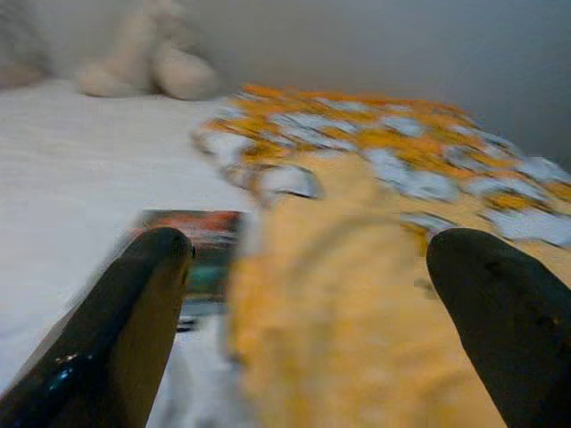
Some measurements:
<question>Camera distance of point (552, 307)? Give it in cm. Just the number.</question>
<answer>6.3</answer>
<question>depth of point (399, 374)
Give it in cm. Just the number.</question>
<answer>23.5</answer>
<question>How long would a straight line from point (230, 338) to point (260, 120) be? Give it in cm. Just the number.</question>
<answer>74.1</answer>
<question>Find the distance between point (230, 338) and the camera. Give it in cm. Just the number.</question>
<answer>29.5</answer>
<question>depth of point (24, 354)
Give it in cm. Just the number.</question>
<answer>30.3</answer>
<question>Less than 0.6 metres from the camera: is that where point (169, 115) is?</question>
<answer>Nope.</answer>
